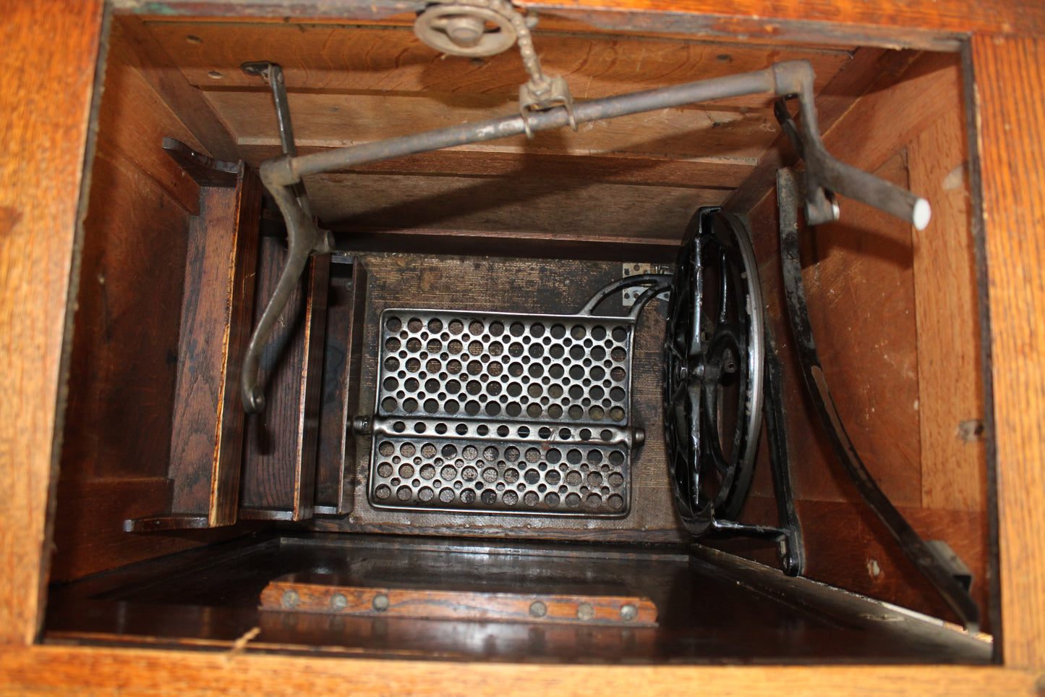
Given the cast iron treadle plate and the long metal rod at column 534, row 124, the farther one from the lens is the cast iron treadle plate.
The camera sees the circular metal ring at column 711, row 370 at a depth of 80cm.
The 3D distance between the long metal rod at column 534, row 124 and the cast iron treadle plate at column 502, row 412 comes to 47cm.
